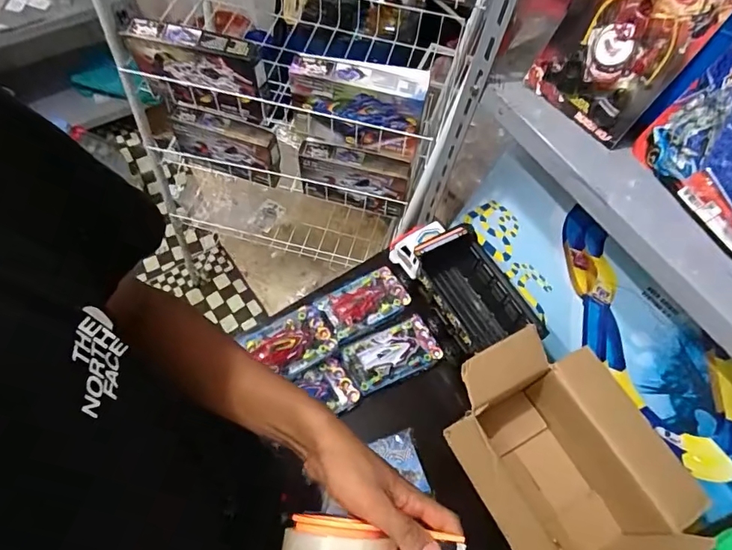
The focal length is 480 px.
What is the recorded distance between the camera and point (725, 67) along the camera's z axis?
522 millimetres

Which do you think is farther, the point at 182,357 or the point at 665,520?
the point at 665,520

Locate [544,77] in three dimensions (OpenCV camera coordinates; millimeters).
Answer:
(239, -264, 646)

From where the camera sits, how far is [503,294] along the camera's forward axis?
2.838 feet

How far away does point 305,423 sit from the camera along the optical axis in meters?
0.419

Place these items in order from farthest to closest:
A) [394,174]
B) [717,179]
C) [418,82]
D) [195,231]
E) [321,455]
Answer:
[195,231] > [394,174] > [418,82] > [717,179] > [321,455]

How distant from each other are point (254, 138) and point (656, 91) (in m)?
0.731

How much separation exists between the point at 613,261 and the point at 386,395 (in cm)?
47.4

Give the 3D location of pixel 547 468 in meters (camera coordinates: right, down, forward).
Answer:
(0.312, 0.332, 0.829)

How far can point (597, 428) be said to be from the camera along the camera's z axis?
0.747 metres

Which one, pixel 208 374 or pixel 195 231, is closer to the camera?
pixel 208 374

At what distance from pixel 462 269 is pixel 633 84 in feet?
1.360

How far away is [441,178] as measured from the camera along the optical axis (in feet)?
2.868

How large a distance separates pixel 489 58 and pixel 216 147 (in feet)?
2.163

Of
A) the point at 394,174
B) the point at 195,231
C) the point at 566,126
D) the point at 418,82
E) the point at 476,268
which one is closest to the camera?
the point at 566,126

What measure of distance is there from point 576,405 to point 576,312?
0.683ft

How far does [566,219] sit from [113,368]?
2.637 feet

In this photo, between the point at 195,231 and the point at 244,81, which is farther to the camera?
the point at 195,231

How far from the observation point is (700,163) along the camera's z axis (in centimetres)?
56.4

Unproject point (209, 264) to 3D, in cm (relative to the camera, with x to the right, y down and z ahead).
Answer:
(-59.5, -4.1, 183.2)

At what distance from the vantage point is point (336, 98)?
0.832 metres

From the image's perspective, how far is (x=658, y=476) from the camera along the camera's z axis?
2.353 feet

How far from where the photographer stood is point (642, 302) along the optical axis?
834 millimetres
